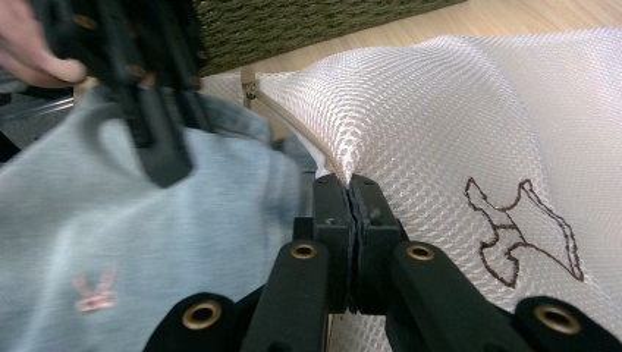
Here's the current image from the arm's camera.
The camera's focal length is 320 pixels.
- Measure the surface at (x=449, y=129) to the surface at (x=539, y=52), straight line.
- 7.8 inches.
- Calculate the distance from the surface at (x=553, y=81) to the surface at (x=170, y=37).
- 12.6 inches.
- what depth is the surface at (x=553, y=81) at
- 11.4 inches.
